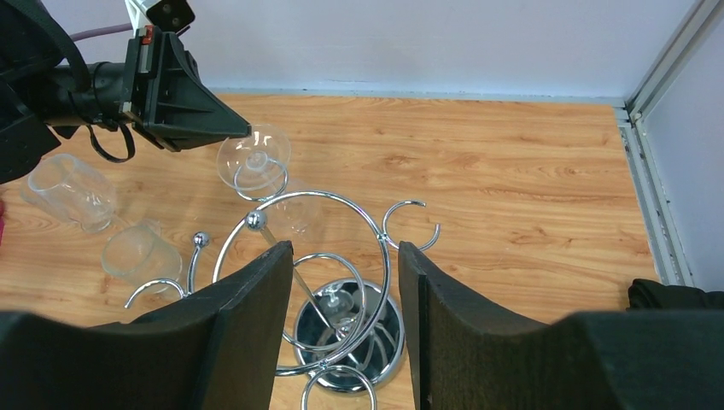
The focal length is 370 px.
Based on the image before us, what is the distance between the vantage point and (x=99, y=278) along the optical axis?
564 mm

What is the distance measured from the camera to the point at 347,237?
0.555 m

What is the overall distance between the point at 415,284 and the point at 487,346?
0.056 m

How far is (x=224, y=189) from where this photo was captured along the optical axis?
2.062ft

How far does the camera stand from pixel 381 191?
0.590 meters

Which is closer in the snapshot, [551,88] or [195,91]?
[195,91]

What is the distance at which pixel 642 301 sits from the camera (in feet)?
1.390

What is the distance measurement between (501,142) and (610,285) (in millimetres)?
269

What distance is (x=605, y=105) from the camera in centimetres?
63.4

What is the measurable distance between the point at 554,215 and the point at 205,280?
52.3 centimetres

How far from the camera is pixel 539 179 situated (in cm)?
56.9

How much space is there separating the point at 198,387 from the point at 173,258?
51.6cm

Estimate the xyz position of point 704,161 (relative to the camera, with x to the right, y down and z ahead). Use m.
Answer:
(0.484, -0.059, 0.509)

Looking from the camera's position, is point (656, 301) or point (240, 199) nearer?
point (656, 301)

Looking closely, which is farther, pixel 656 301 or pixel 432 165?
pixel 432 165

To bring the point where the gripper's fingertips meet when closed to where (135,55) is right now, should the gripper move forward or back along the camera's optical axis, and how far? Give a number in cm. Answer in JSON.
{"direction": "forward", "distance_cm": 17.4}

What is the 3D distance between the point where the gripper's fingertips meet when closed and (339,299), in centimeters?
35.2

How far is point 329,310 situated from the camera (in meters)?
0.479

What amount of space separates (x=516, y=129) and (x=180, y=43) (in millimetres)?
524

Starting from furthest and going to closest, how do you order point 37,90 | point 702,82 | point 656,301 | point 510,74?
point 510,74 > point 702,82 > point 656,301 > point 37,90

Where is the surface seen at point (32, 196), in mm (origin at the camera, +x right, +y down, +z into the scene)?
(-404, -8, 449)

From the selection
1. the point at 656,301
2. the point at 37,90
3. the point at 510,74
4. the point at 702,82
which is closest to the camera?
the point at 37,90

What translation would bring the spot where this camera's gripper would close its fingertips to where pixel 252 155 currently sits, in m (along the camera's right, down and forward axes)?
(-0.091, -0.062, 0.184)

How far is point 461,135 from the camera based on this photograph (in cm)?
63.4

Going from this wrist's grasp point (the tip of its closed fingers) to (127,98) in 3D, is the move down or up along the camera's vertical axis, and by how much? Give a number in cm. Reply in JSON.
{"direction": "up", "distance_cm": 10.9}

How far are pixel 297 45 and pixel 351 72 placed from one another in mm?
111

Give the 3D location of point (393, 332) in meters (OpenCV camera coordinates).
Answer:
(0.043, 0.162, 0.457)
